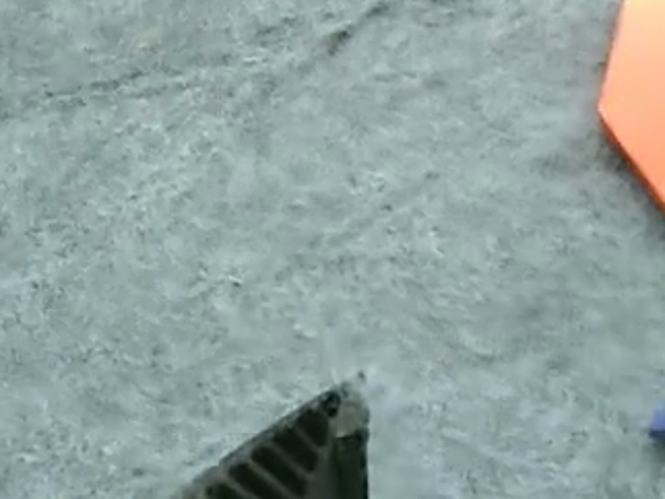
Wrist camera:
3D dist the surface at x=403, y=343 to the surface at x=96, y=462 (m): 0.089
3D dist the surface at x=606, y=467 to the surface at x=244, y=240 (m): 0.109
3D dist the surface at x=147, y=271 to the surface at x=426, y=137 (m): 0.084
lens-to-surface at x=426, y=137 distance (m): 0.236
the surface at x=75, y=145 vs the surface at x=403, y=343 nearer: surface at x=403, y=343
